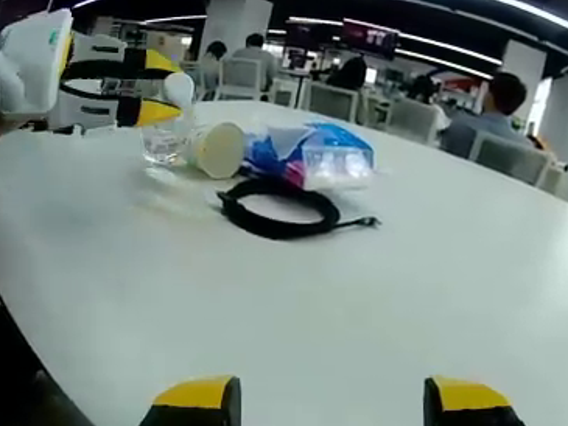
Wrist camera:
Q1. Could you tell me how far apart the surface at (x=543, y=241) and the desk seen at (x=545, y=322) really are? Answer in centimeters. Roughly is fine.
A1. A string stretched from the surface at (x=543, y=241) to the desk seen at (x=545, y=322) would measure 29 centimeters.

Q2. Let me know the depth of the desk seen at (x=545, y=322). Answer in centimeters. Roughly is fine.
A2. Relative to the camera, the desk seen at (x=545, y=322) sits at a depth of 24 centimeters.

Q3. Estimate how far the packet seen at (x=319, y=154) lies from the surface at (x=234, y=401) in the physical scene. Answer in centimeters. Roughly is fine.
A3. Measured in 3D, the distance from the surface at (x=234, y=401) to the packet seen at (x=319, y=154) is 30 centimeters.

Q4. So which is further, the packet seen at (x=319, y=154) or the surface at (x=282, y=84)?
A4. Measured from the camera, the farther of the packet seen at (x=319, y=154) and the surface at (x=282, y=84) is the surface at (x=282, y=84).

Q5. Say the depth of the surface at (x=543, y=241). Answer in centimeters. Roughly is fine.
A5. Looking through the camera, the surface at (x=543, y=241) is about 45 centimeters away.

Q6. the camera and the surface at (x=176, y=237) less than 50 centimeters apart?
A6. yes

